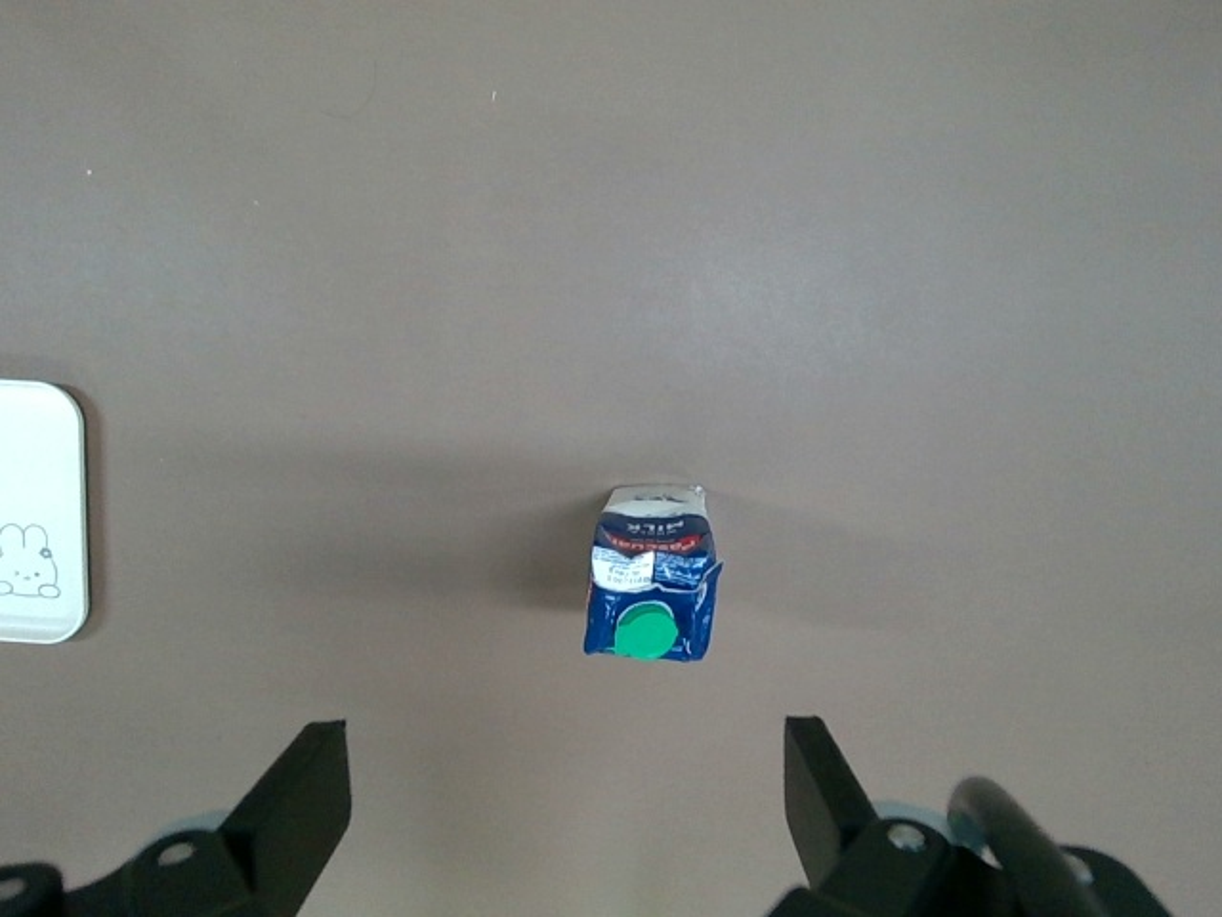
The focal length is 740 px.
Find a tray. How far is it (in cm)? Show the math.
Location: (35, 518)
Edges: (45, 383), (45, 642)
Span in the image = 642 − 383 = 259 px
Real span ≈ 22.2 cm
Depth = focal length × real span ÷ span in the image = 740 × 22.2 ÷ 259 = 63.4 cm
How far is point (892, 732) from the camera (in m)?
0.61
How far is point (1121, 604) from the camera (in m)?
0.59
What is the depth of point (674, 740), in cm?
62.3
